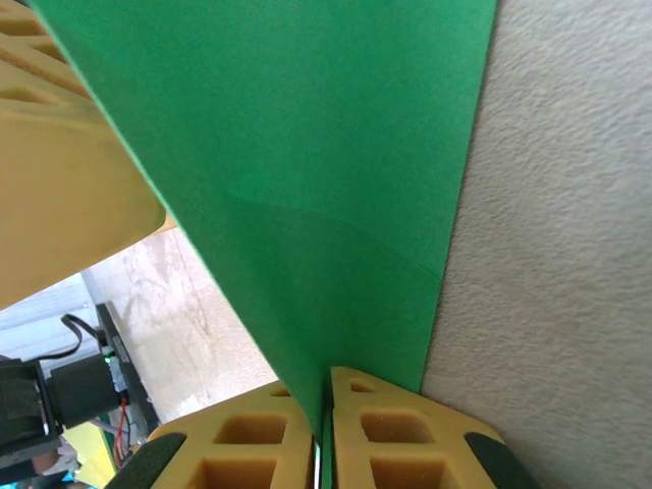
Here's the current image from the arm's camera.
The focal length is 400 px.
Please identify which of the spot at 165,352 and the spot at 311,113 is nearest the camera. the spot at 311,113
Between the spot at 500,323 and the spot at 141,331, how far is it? approximately 31.9 centimetres
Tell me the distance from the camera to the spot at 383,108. approximately 6.3 centimetres
